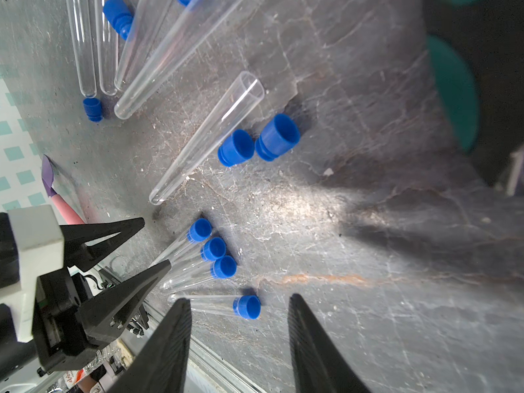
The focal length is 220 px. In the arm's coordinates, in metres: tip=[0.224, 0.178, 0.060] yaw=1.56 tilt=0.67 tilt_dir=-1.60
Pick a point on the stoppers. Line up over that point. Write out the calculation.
Stoppers: at (278, 136)
Where the gripper would land: (294, 247)
Offset right in the image ≈ -0.008 m
Offset up in the image ≈ 0.065 m
Image right, in the arm's axes = (cos(yaw), sin(yaw)) = (cos(1.56), sin(1.56)) = (0.011, 1.000)
Image up, in the arm's axes = (-sin(yaw), cos(yaw)) = (-1.000, 0.011)
Move = offset right × image right + offset up × image up = -0.008 × (0.011, 1.000) + 0.065 × (-1.000, 0.011) = (-0.065, -0.007) m
Target = tip + move = (0.224, 0.178) + (-0.065, -0.007) = (0.159, 0.171) m
Distance to move = √((-0.065)² + (-0.007)²) = 0.065 m
Lined up already (within 0.02 m)? 0.065 ≥ 0.02, so no
